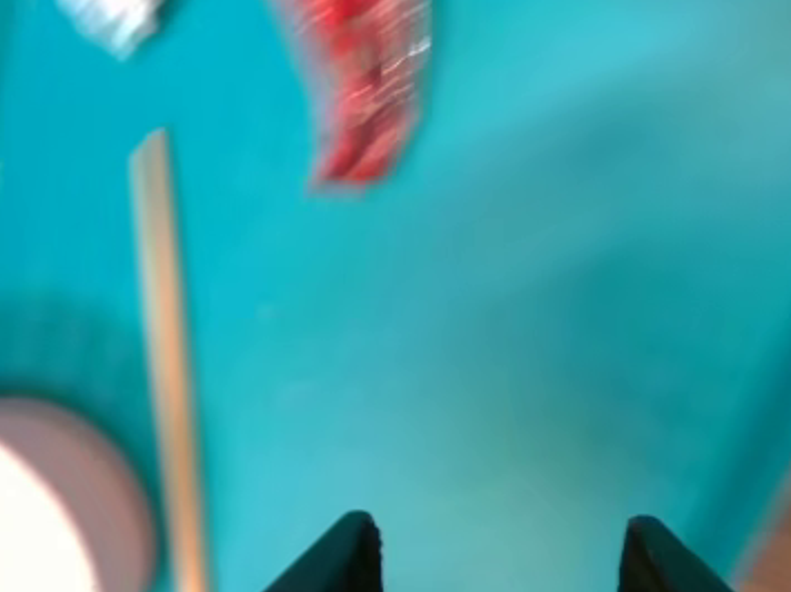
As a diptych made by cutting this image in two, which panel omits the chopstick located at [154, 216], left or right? right
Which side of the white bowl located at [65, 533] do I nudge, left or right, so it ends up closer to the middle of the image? left
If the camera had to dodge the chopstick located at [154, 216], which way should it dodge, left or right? right
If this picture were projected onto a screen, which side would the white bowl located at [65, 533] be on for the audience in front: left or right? left
